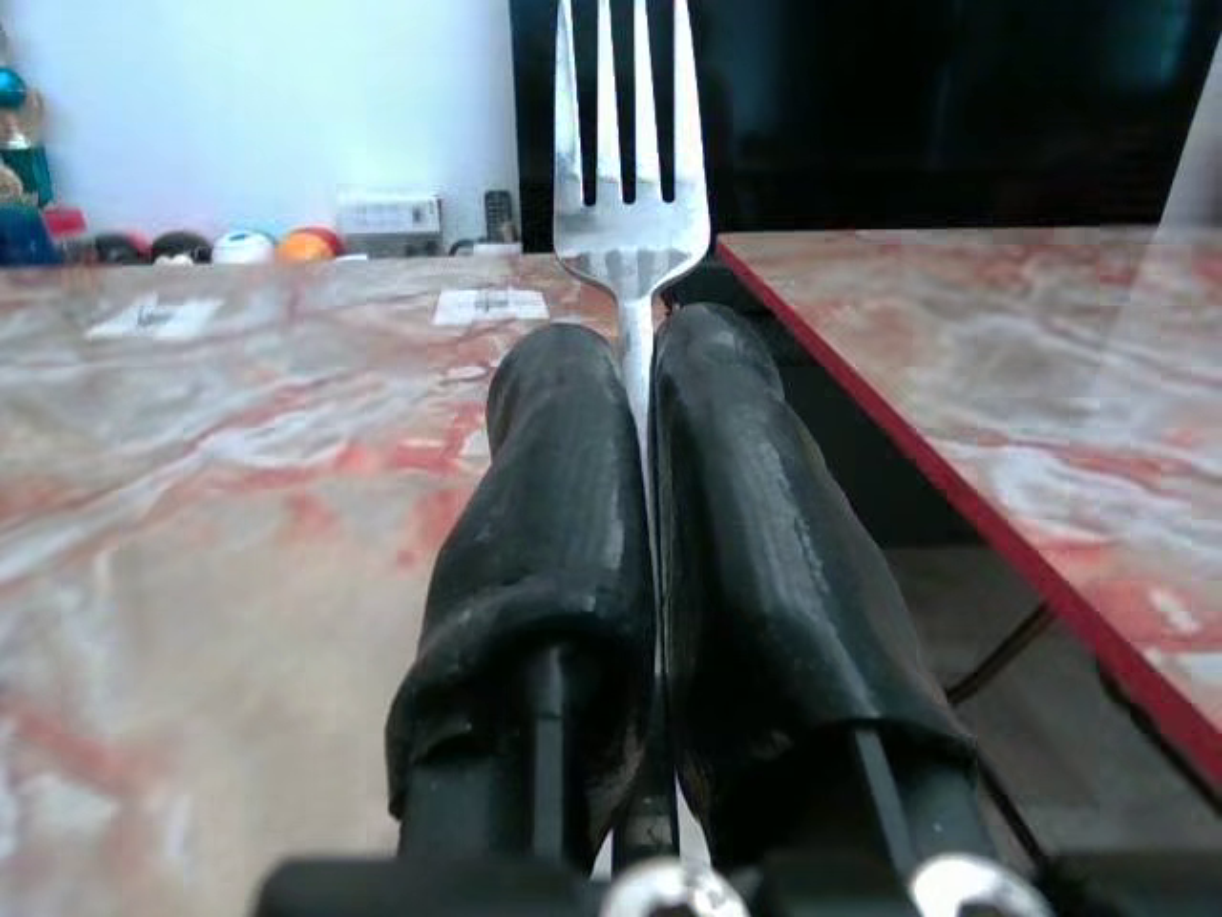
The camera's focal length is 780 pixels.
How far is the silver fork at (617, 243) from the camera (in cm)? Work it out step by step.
Real size ~ 2.3 cm
Edge pixels: (554, 243), (709, 243)
Size in the image = 709 - 554 = 155 px
Depth = focal length * real size / size in the image = 780 * 2.3 / 155 = 11.6 cm
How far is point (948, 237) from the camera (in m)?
0.86
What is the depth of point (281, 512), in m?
0.38
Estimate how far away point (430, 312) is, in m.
0.66
